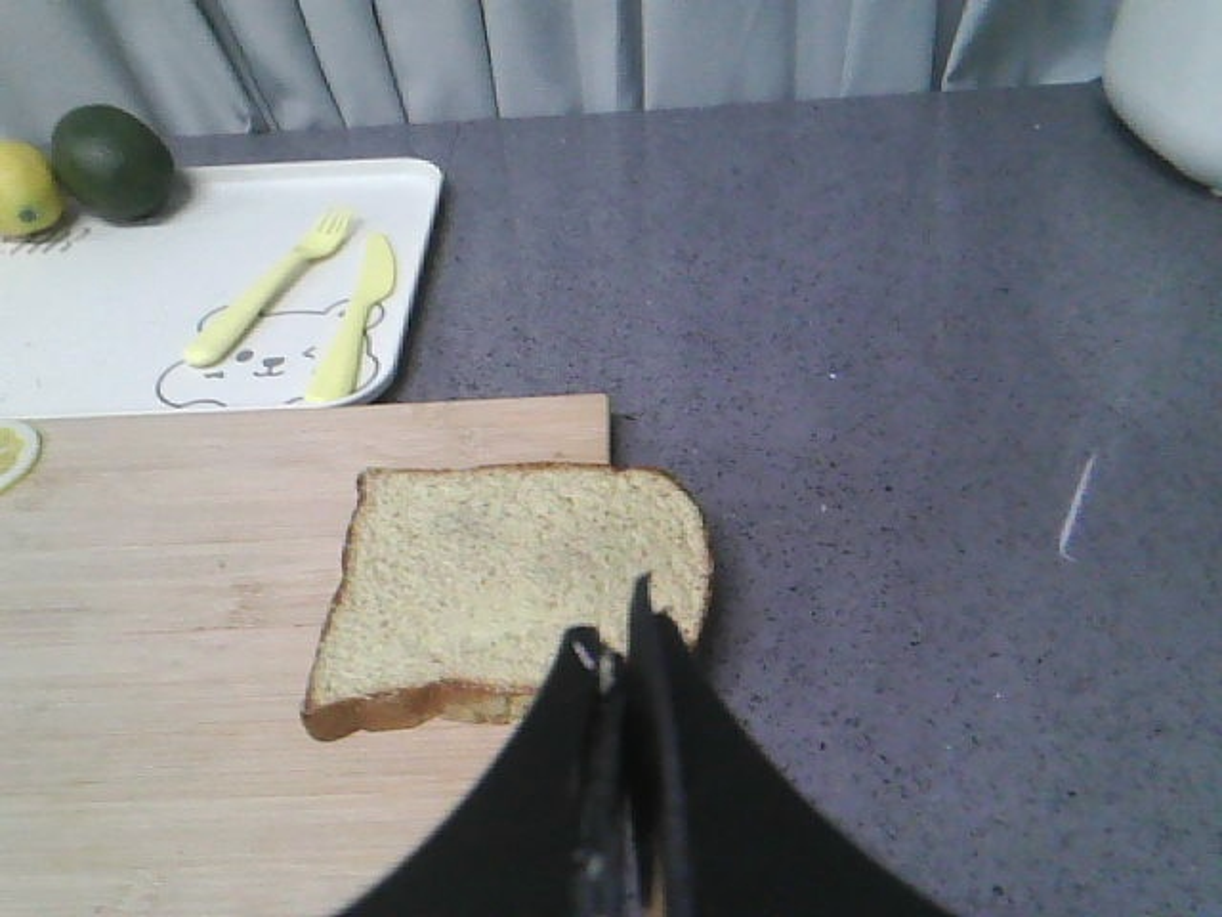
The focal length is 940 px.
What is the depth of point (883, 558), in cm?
39.0
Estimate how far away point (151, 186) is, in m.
0.61
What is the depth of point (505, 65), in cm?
71.0
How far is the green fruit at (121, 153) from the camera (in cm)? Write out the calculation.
Physical size: about 6.2 cm
Opposite edges: (78, 197), (148, 127)
Size in pixels = sqrt((148 - 78)^2 + (197 - 127)^2) = 99 px
Depth = focal length * physical size / size in pixels = 940 * 6.2 / 99 = 58.9 cm
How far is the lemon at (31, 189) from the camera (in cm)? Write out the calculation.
Physical size: about 5.4 cm
Opposite edges: (31, 146), (31, 232)
Size in pixels = 232 - 146 = 86 px
Depth = focal length * physical size / size in pixels = 940 * 5.4 / 86 = 59.0 cm
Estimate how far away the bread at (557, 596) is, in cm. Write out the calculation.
Physical size: about 13.9 cm
Opposite edges: (332, 605), (708, 591)
Size in pixels = sqrt((708 - 332)^2 + (605 - 591)^2) = 376 px
Depth = focal length * physical size / size in pixels = 940 * 13.9 / 376 = 34.8 cm
